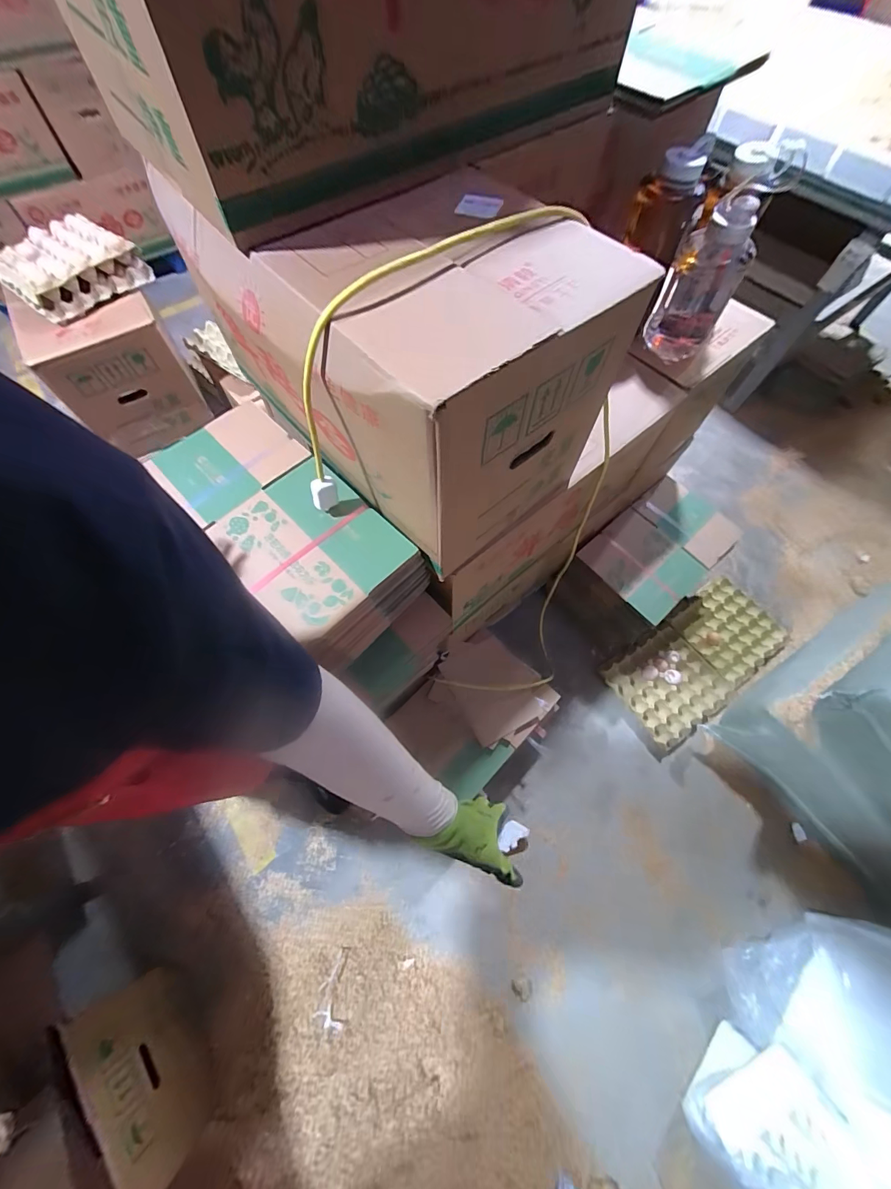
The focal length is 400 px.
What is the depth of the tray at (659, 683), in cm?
126.0
